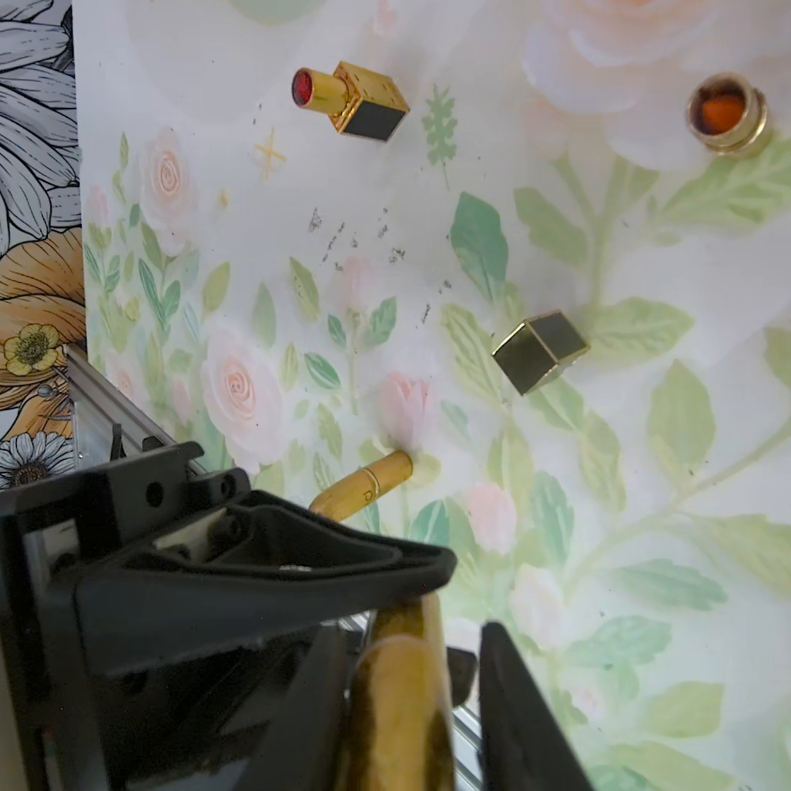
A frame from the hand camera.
depth reading for the square black-and-gold lipstick	10.1 in
the square black-and-gold lipstick tip-to-tip length	2.3 in
the square cap camera distance	8.5 in
